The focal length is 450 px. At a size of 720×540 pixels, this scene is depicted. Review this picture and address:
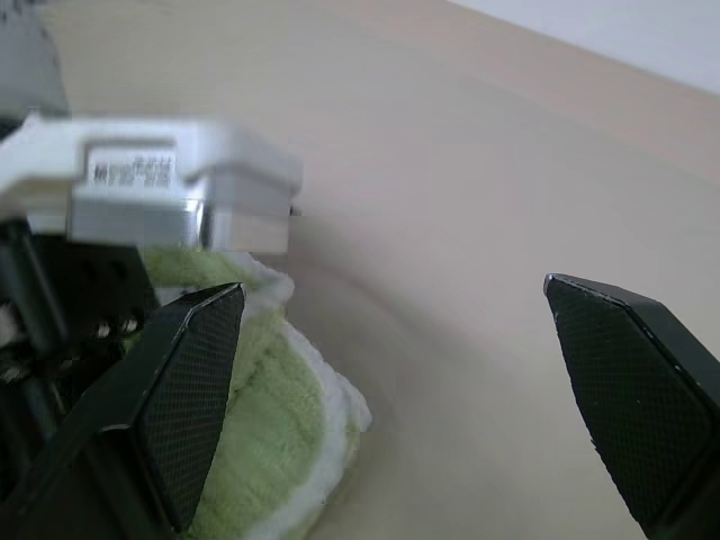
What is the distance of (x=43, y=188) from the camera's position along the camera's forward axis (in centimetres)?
10.1

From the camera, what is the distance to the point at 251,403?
176 millimetres

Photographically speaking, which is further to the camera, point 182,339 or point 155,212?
point 155,212

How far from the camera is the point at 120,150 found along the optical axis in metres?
0.10

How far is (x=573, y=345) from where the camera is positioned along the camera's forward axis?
0.09m

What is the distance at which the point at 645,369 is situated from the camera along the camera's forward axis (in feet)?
0.23

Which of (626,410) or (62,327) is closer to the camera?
(626,410)

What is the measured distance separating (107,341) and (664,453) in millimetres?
140

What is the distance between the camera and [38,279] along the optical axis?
117 millimetres

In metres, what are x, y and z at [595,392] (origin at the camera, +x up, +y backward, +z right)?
(-0.023, -0.082, 0.045)

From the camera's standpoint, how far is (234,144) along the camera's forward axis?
0.317 feet

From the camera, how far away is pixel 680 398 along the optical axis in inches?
2.44

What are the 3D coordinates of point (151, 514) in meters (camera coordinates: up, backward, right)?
(-0.036, -0.064, -0.029)

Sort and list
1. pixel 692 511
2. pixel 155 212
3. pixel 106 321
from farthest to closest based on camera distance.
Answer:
pixel 106 321 → pixel 155 212 → pixel 692 511

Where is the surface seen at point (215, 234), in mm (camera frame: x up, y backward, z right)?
(8, -96, -30)

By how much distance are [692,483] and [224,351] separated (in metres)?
0.08

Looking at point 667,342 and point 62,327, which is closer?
point 667,342

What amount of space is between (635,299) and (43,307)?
0.456 feet

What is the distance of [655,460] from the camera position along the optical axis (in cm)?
6.6

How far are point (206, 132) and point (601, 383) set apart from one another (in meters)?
0.09

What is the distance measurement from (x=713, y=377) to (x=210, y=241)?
0.299 feet

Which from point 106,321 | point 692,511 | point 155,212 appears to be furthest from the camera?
point 106,321
